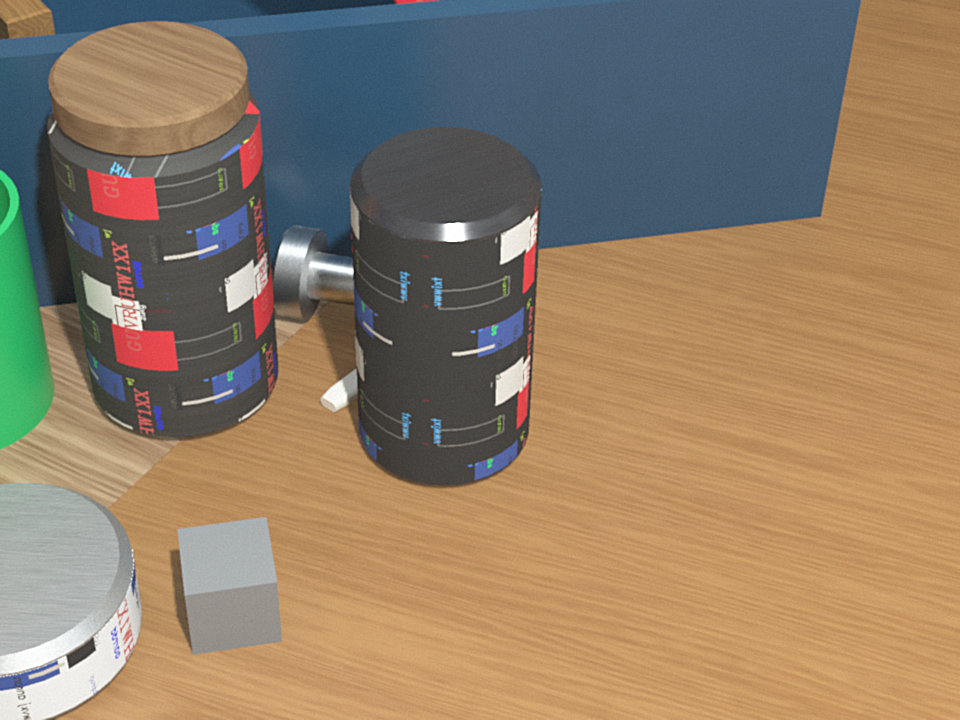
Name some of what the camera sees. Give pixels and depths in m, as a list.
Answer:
- cube (230,585): 0.566 m
- can (444,302): 0.582 m

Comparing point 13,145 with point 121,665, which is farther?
point 13,145

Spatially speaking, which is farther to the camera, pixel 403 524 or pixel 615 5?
pixel 615 5

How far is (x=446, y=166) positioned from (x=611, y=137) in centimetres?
15.3

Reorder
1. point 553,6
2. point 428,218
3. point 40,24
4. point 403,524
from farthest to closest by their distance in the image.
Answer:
point 40,24, point 553,6, point 403,524, point 428,218

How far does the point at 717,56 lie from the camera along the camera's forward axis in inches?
27.95

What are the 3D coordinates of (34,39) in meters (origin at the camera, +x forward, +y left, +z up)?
(0.652, 0.169, 0.122)

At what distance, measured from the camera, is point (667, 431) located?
670 mm

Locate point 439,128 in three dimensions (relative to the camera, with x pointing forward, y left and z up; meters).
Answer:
(0.608, 0.014, 0.082)

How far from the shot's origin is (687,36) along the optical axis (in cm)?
70.0

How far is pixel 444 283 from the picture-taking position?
0.58m

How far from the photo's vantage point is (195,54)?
23.50 inches

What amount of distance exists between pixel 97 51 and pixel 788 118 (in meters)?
0.30

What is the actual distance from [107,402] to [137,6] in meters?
0.32

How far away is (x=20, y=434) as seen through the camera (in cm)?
65.8

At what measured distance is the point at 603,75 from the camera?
70.4cm

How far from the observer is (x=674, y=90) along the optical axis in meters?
0.72
